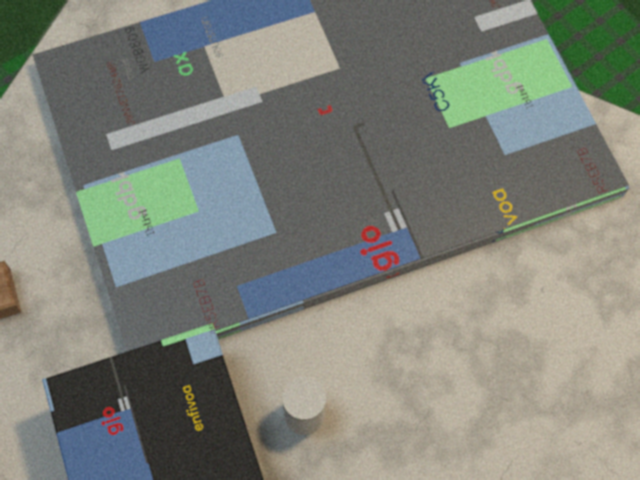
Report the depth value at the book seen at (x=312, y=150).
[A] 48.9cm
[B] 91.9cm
A
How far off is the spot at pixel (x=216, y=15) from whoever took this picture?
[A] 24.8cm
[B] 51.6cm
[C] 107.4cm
B
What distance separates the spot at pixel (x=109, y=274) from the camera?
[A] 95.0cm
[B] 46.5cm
B
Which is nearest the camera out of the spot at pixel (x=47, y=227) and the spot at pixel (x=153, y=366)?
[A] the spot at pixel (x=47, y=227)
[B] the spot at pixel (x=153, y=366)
B
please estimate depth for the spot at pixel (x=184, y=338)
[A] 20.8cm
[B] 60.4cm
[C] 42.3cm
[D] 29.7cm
C
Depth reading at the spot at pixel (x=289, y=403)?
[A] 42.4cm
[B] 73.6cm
A
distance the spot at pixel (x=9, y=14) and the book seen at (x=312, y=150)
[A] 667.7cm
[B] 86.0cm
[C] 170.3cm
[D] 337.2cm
B
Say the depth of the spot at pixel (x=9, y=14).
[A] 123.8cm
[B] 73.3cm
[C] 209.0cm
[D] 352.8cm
A
